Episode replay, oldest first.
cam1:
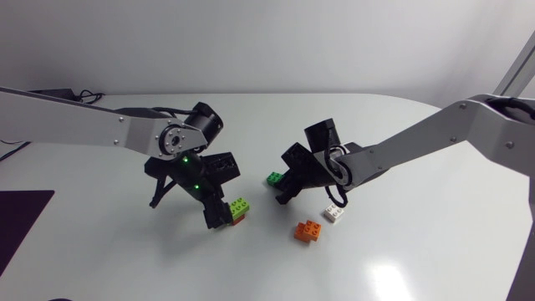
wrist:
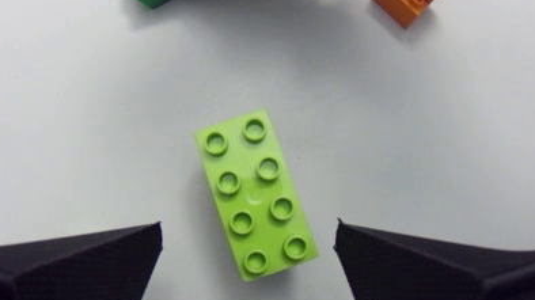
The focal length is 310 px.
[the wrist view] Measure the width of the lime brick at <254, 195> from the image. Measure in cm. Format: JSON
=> {"result_cm": 3.1}
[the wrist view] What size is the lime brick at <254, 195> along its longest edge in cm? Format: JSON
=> {"result_cm": 6.2}
